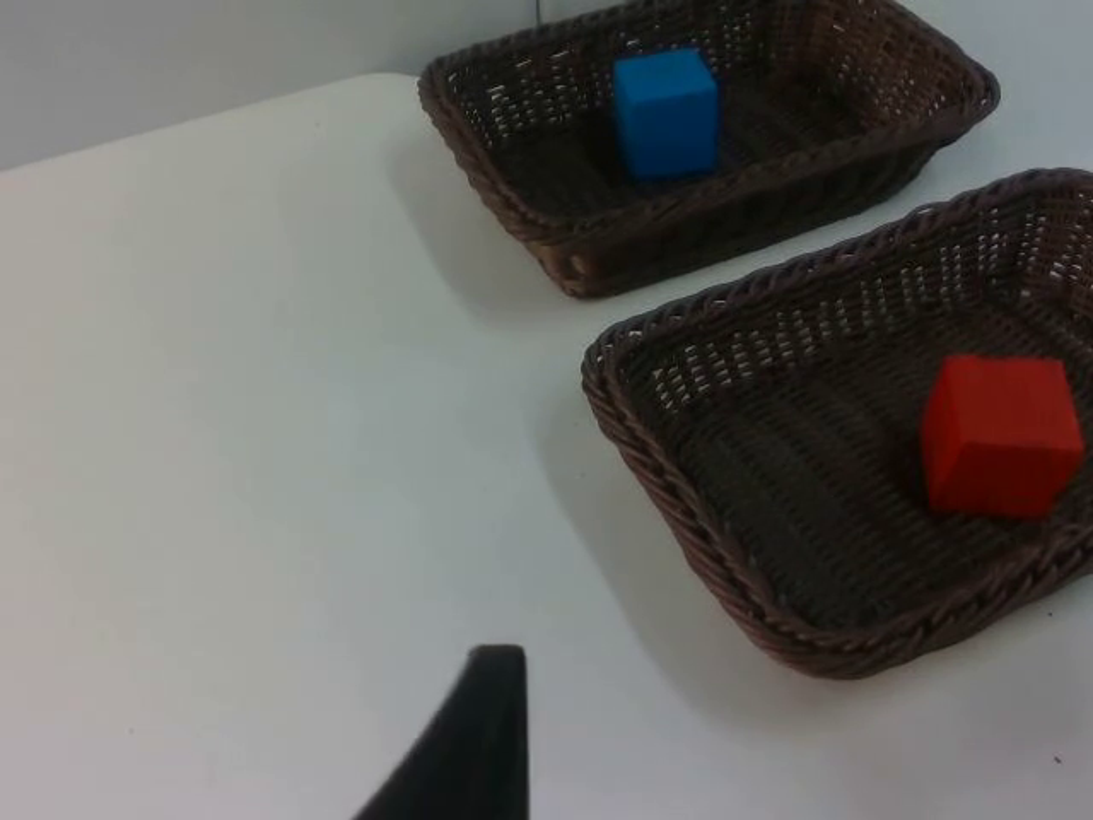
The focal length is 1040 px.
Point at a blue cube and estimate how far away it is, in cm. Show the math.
Pixel: (663, 111)
Opposite edges: (615, 121), (720, 108)
Size in pixels = √((720 - 615)² + (121 - 108)²) = 106 px
Actual size ≈ 5.9 cm
Distance from the camera = focal length · actual size / size in pixels = 1040 · 5.9 / 106 = 57.9 cm
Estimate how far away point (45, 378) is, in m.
0.562
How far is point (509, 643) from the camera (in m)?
0.444
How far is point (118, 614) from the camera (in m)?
0.464
